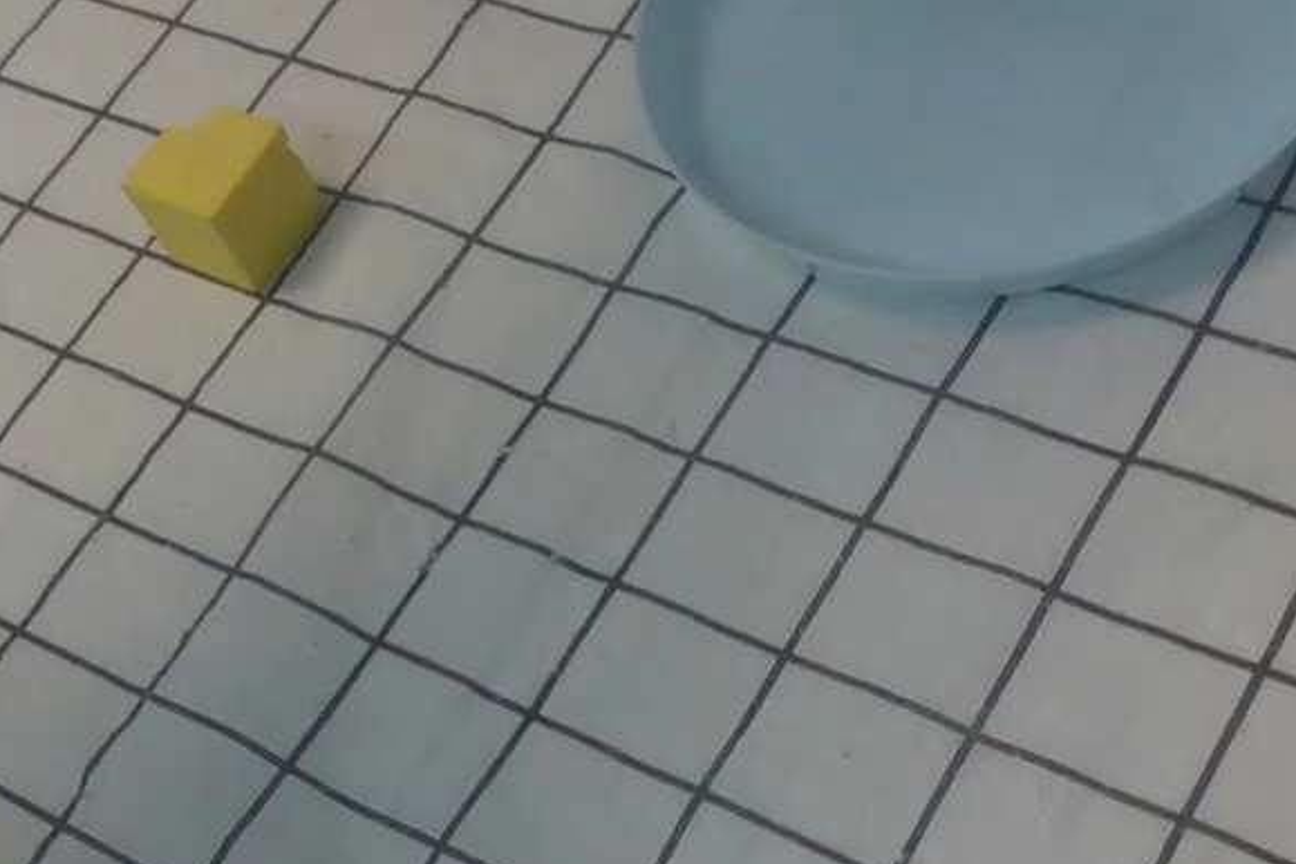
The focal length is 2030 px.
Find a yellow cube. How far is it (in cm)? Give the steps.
Pixel: (220, 189)
Endpoints: (184, 129), (275, 275)
Size in the image = sqrt((275 - 184)**2 + (275 - 129)**2) = 172 px
Real size ~ 4.7 cm
Distance from the camera = focal length * real size / size in the image = 2030 * 4.7 / 172 = 55.5 cm
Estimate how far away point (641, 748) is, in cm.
47.6
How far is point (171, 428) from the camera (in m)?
0.566
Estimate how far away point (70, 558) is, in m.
0.553
